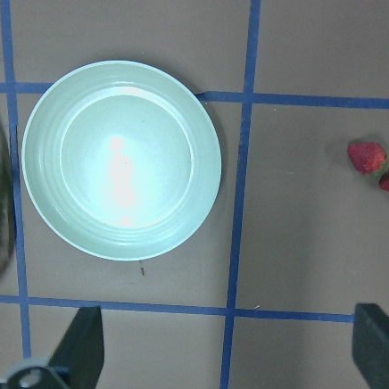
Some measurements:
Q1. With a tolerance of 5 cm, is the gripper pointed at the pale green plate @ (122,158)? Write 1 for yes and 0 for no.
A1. 0

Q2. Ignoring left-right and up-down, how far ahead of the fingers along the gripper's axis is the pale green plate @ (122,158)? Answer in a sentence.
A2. The pale green plate @ (122,158) lies ahead of the gripper tips, along the gripper axis, by 28.0 cm.

